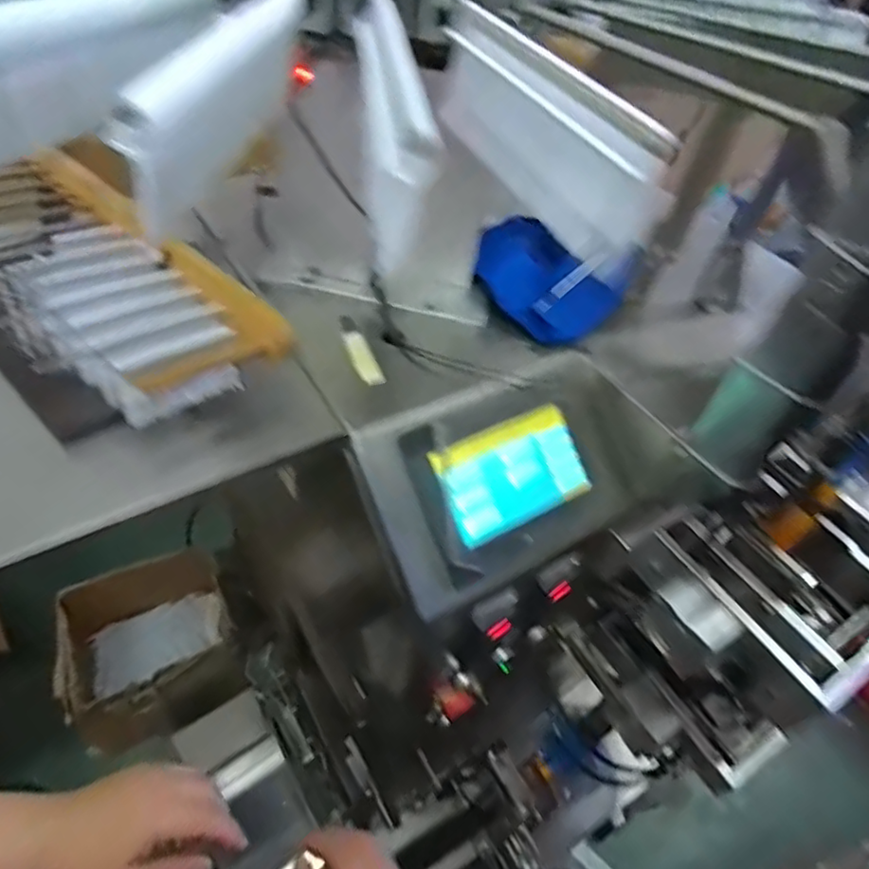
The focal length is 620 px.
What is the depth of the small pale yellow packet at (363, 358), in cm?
60.8
